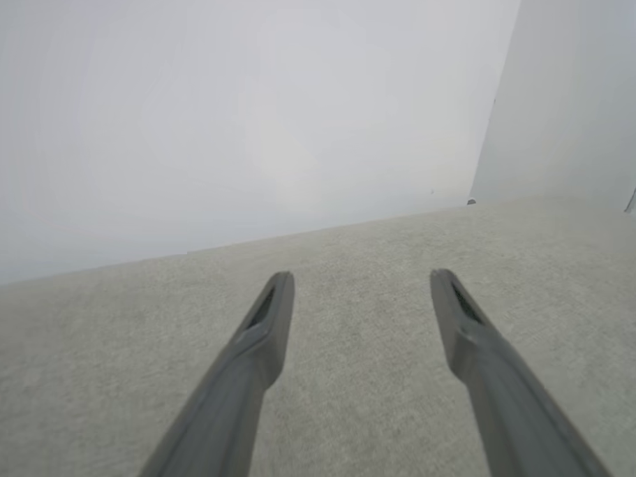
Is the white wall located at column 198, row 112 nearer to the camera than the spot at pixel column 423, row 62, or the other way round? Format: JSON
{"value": "white wall located at column 198, row 112"}

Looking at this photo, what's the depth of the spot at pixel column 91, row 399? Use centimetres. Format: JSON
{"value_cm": 18.6}

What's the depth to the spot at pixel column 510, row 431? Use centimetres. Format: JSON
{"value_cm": 5.8}

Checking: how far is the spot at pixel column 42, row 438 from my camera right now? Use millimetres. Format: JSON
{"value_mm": 168}

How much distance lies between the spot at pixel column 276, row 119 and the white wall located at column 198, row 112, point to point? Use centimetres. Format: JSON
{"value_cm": 9.4}

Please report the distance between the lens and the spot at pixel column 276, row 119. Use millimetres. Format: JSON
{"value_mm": 454}

